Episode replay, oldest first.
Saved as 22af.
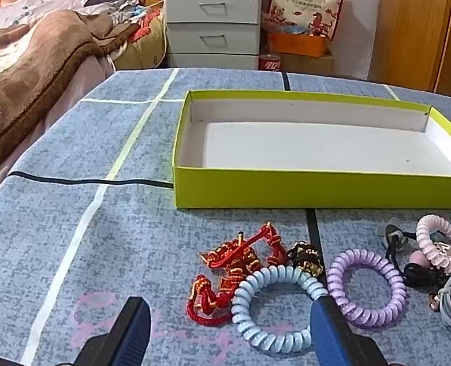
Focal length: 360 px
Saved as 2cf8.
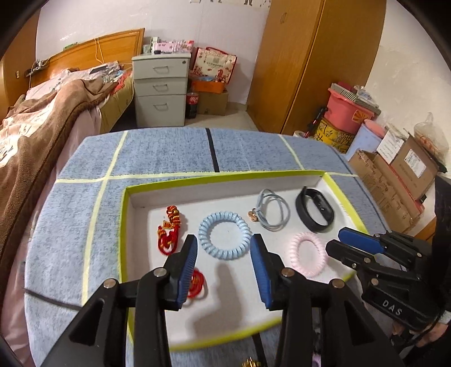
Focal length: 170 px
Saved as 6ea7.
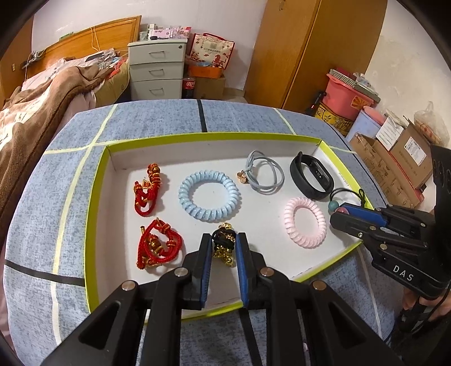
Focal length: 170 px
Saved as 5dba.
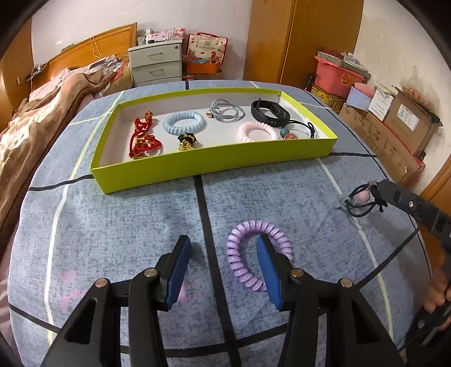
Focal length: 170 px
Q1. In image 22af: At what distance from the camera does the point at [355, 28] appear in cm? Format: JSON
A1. {"estimate_cm": 168.3}

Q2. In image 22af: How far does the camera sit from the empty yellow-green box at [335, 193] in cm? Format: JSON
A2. {"estimate_cm": 24.1}

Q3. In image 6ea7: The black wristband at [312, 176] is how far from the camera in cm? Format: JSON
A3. {"estimate_cm": 20.7}

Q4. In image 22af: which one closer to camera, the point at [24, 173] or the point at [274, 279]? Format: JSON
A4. {"estimate": "point at [274, 279]"}

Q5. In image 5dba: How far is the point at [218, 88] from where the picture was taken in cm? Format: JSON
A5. {"estimate_cm": 23.5}

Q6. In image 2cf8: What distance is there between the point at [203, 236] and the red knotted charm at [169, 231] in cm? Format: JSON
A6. {"estimate_cm": 3.4}

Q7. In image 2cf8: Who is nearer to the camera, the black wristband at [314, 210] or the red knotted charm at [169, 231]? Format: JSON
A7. {"estimate": "red knotted charm"}

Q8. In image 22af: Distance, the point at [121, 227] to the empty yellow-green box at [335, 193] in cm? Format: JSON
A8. {"estimate_cm": 15.1}

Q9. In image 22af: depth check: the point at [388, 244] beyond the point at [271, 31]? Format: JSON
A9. {"estimate": false}

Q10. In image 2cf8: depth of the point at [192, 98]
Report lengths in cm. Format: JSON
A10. {"estimate_cm": 123.0}

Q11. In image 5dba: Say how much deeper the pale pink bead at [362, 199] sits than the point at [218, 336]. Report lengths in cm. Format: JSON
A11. {"estimate_cm": 4.2}

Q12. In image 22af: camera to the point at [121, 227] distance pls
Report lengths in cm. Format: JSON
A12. {"estimate_cm": 23.4}

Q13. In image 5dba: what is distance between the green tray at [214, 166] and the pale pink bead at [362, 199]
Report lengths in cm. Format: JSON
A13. {"estimate_cm": 14.6}

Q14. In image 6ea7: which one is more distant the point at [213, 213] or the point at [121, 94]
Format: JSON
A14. {"estimate": "point at [121, 94]"}

